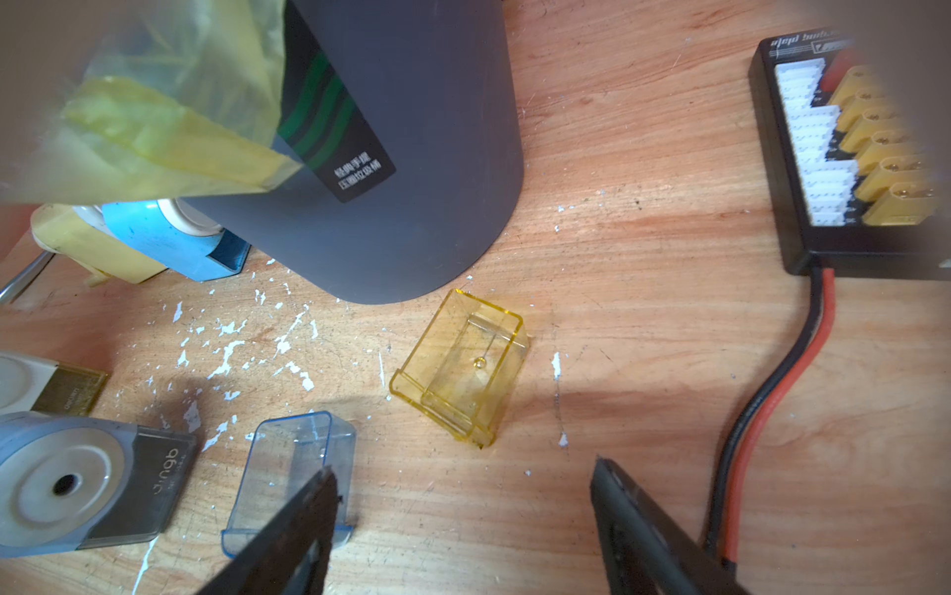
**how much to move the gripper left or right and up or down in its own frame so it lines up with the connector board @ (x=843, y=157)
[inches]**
Right 7.0 inches; up 2.7 inches

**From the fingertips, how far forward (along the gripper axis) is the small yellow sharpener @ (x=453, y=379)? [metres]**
Roughly 0.085 metres

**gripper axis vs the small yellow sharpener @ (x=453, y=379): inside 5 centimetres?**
Yep

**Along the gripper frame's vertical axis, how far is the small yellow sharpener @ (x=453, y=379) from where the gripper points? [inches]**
Down 1.5 inches

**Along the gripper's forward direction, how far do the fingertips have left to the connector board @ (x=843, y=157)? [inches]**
Roughly 4.1 inches

